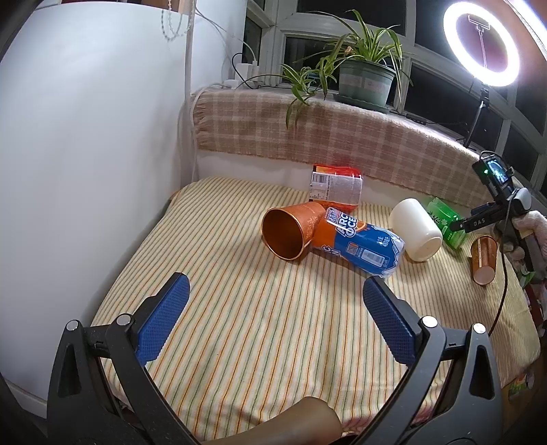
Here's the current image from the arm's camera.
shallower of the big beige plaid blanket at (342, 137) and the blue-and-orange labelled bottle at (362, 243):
the blue-and-orange labelled bottle
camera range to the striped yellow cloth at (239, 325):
0.207 metres
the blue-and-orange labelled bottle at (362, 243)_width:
0.057 metres
